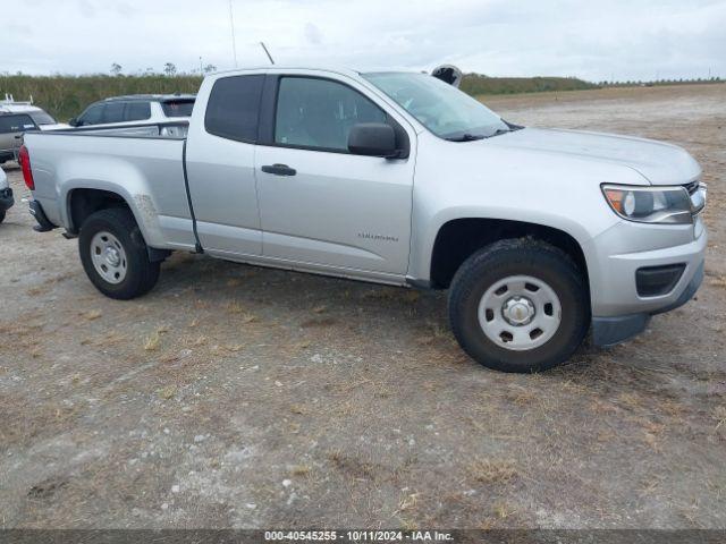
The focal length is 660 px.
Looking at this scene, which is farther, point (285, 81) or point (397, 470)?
point (285, 81)

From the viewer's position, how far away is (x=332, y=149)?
13.8ft

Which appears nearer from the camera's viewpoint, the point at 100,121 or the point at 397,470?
the point at 397,470

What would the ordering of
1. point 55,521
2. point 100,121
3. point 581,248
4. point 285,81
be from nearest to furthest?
1. point 55,521
2. point 581,248
3. point 285,81
4. point 100,121

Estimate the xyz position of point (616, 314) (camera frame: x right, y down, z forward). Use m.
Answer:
(1.37, 0.23, 3.56)

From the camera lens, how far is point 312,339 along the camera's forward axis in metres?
4.57

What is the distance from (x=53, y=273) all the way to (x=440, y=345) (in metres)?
4.16

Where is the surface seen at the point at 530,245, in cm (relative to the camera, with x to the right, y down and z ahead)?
(95, -15, 373)

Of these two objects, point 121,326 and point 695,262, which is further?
point 121,326

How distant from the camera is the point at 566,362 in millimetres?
4039

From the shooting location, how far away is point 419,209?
3898 mm

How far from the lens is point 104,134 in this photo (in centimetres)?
539

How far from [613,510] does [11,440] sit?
2.95 m

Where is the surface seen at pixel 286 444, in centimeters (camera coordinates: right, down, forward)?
(-38, 86, 328)

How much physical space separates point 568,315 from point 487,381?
604 millimetres

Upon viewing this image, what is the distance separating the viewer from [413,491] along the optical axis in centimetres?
288

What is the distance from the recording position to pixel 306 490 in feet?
9.59

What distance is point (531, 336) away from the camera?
12.6 ft

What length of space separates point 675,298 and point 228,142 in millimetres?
3015

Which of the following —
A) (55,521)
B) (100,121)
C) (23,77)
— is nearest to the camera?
(55,521)

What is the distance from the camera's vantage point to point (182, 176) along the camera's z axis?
188 inches

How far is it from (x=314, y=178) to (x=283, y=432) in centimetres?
164

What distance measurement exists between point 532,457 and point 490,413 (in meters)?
0.43
